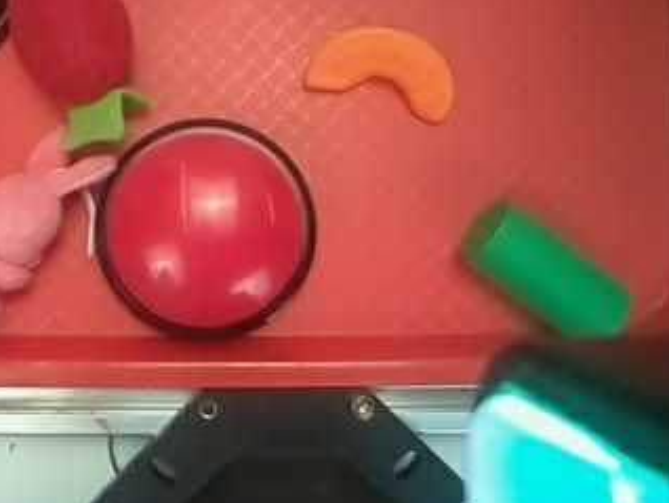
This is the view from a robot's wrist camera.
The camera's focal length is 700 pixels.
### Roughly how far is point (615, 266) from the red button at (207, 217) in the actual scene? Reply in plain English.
Best guess: 0.176 m.

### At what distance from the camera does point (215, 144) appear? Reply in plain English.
The depth is 0.245 m.

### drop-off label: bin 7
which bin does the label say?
Bin 7

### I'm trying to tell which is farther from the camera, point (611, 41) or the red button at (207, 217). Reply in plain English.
The farther one is point (611, 41).

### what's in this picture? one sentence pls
A wrist camera view of a tray holding a big domed push button, a few soft and plastic toys, and a cylinder, with part of the gripper at the bottom.

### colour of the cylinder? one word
Green

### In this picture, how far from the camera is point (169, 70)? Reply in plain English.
Estimated at 0.273 m.

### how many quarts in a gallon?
There are 4 quarts in a gallon.

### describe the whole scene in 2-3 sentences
A red textured tray holds a large domed button with a dark rim, a pink plush toy and a red soft toy with a green leafy top on the left, an orange curved piece near the top and a green cylinder on the right. Below the tray edge there's a metal rail, a black bracket with screws, and a blurry dark and bright cyan object in the bottom right corner.

